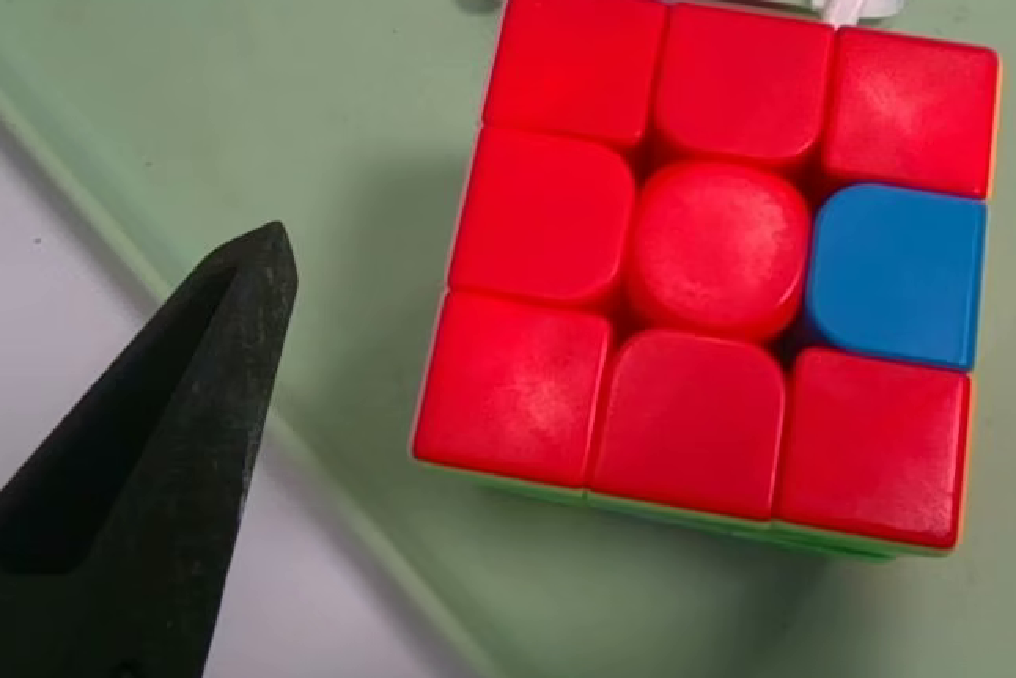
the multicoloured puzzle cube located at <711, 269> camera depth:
10 centimeters
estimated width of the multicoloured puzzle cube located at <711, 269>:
5 centimeters
